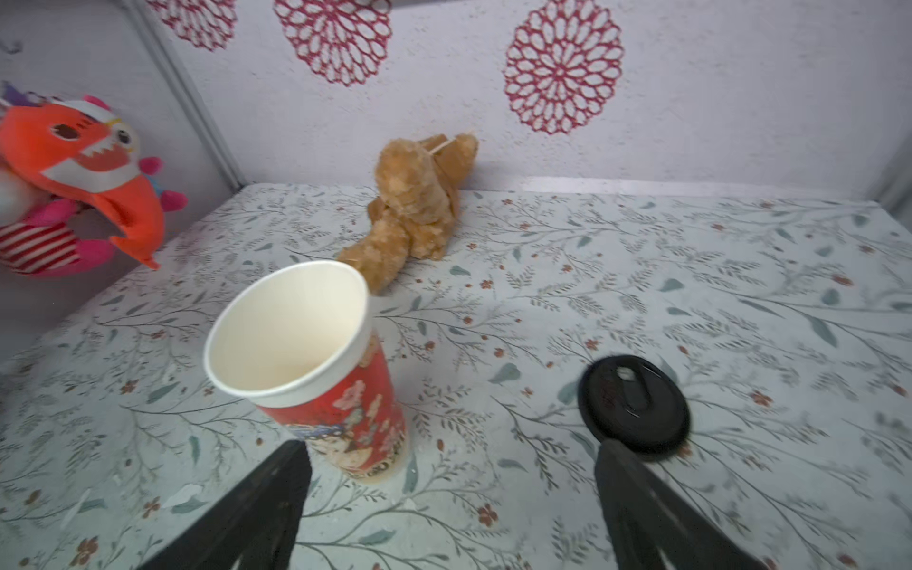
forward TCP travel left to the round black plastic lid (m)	0.14
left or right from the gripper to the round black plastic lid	right
